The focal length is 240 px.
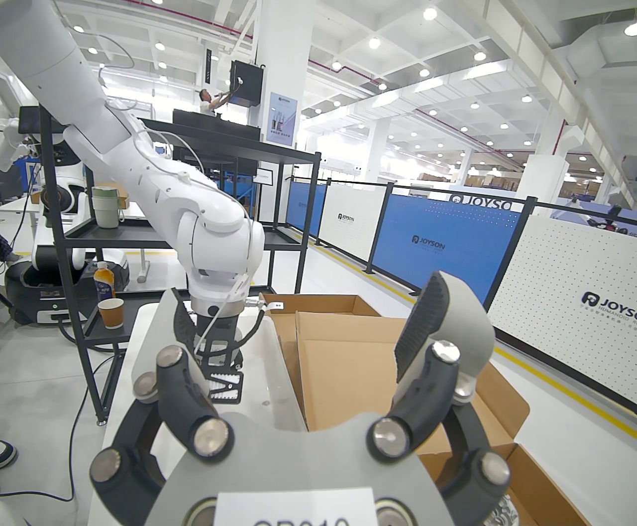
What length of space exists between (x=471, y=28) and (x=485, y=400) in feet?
10.741

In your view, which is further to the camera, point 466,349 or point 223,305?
point 223,305

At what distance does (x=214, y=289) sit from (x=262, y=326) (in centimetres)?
25.9

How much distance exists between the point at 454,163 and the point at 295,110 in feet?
14.852

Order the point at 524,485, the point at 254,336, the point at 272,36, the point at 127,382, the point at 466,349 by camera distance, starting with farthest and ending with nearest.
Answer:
1. the point at 272,36
2. the point at 254,336
3. the point at 127,382
4. the point at 524,485
5. the point at 466,349

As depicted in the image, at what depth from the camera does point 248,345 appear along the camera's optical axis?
50.0cm

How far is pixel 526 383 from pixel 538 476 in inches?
57.00

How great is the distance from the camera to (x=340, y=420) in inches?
11.81

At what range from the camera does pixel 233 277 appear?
33.7 centimetres

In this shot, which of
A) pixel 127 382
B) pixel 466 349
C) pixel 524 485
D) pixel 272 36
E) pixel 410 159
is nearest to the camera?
pixel 466 349

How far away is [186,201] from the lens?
11.96 inches

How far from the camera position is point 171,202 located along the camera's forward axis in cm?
30.7

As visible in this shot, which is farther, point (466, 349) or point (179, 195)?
point (179, 195)

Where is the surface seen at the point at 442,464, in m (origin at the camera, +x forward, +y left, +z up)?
(0.291, -0.171, -0.273)

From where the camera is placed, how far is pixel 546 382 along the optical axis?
128.8 centimetres

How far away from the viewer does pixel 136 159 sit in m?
0.320

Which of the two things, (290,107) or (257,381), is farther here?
(290,107)

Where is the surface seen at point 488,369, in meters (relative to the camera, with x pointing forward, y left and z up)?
(0.381, -0.297, -0.191)

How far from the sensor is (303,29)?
2121mm

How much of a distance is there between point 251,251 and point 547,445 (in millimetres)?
1517

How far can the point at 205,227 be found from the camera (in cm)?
30.7

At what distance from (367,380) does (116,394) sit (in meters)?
0.393

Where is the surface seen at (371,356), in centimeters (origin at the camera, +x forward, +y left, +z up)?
(40.4, -10.2, -17.4)
